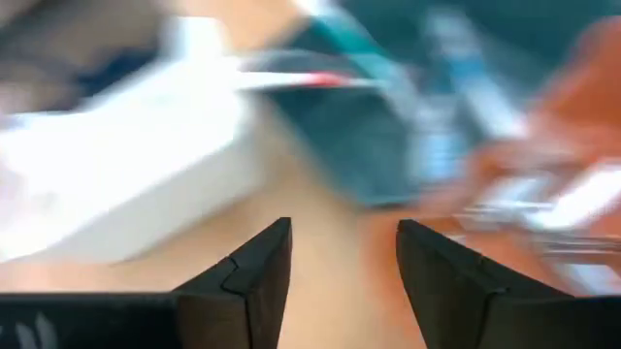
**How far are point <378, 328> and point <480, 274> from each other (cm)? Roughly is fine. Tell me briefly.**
Estimated: 16 cm.

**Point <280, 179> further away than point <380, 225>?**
yes

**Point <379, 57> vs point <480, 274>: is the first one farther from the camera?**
yes

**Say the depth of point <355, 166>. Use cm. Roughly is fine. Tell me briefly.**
Point <355, 166> sits about 24 cm away.

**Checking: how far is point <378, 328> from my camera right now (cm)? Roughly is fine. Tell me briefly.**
Looks like 20 cm.

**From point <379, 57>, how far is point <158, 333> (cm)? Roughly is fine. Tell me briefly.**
27 cm

